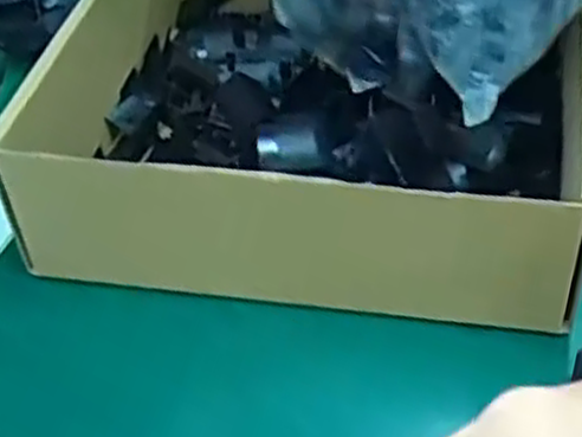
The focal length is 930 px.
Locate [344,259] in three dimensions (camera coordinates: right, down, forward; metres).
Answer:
(0.022, 0.017, 0.373)

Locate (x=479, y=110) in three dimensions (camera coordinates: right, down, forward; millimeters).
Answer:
(69, -39, 337)

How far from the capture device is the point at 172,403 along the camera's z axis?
14.59 inches

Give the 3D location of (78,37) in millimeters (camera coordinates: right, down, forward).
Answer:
(-100, -86, 448)

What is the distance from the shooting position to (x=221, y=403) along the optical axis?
36.8 centimetres

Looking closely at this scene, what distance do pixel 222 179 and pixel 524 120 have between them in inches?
6.71

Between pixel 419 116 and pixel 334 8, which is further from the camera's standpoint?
pixel 419 116

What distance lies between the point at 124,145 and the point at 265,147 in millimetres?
81

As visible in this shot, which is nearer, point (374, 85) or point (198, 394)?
point (198, 394)

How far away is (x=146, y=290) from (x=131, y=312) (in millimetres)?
11

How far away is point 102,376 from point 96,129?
13.2 centimetres

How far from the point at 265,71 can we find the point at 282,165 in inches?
3.28

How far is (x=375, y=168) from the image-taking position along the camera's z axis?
417 millimetres

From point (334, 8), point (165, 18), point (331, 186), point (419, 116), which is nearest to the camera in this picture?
point (331, 186)

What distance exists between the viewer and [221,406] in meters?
0.367

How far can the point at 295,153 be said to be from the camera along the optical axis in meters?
0.416

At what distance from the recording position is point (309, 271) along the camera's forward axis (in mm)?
380

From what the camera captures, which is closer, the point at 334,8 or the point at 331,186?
the point at 331,186

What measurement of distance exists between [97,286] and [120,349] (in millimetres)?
34

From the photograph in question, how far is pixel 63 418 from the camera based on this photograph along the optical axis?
0.372m

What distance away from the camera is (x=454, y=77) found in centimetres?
33.5

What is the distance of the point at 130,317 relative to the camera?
15.70 inches

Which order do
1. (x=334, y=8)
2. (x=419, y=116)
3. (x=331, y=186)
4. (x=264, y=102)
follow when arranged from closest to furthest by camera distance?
(x=331, y=186)
(x=334, y=8)
(x=419, y=116)
(x=264, y=102)
